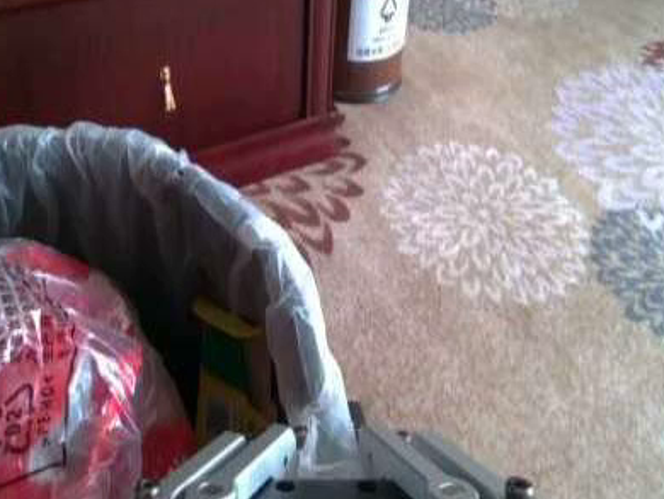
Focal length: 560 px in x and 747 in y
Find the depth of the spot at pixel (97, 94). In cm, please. 77.9 centimetres
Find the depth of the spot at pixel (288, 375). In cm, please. 17.1 centimetres
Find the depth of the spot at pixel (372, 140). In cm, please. 106.4 centimetres
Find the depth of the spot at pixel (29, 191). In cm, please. 22.4 centimetres
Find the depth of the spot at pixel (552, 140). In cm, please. 109.7 centimetres
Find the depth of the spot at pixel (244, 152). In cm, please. 93.2 centimetres
